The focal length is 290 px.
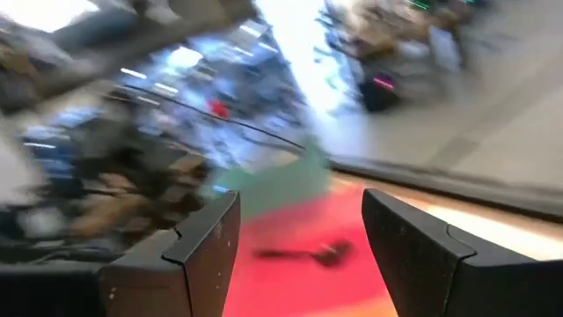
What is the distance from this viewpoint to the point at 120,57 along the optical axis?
123.27 inches

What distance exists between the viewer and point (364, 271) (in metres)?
0.40

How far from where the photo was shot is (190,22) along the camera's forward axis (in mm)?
3346

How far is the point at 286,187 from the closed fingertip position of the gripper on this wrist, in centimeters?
47.0

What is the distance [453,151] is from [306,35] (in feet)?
8.66

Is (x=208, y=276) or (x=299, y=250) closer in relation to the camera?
(x=208, y=276)

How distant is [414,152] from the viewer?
2.41m

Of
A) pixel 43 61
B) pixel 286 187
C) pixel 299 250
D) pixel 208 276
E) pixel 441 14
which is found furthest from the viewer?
pixel 441 14

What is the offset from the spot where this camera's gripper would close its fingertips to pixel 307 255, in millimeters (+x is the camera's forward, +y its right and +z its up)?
(368, 34, -146)

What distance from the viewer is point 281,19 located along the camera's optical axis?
3.99 m

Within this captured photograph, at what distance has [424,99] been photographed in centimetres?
341.7

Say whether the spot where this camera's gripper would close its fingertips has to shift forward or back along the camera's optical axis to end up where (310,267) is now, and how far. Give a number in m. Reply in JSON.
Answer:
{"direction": "forward", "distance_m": 0.341}

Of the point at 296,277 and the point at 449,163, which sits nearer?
the point at 296,277

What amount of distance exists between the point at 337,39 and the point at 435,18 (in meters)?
1.19

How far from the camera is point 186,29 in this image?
3.33 metres

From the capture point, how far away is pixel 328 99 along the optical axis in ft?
13.90

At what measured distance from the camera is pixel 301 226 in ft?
1.79

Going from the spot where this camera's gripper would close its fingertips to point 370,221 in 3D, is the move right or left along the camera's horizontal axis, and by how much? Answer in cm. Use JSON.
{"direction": "right", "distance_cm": 2.0}

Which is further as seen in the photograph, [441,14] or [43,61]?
[441,14]

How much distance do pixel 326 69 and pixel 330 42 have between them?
1.161ft

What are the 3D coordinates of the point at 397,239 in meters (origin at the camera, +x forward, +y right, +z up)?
(0.082, 0.033, -0.024)

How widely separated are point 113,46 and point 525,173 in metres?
3.79

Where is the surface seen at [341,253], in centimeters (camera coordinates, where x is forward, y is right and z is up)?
(45.0, 9.6, -15.1)

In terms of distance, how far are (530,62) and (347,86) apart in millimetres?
2020

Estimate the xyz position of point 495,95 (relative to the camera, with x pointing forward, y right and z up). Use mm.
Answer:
(2701, 2046, 580)

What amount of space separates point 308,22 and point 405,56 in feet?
4.49

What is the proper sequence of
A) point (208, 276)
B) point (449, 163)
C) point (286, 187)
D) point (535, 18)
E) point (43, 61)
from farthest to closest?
point (535, 18) → point (43, 61) → point (449, 163) → point (286, 187) → point (208, 276)
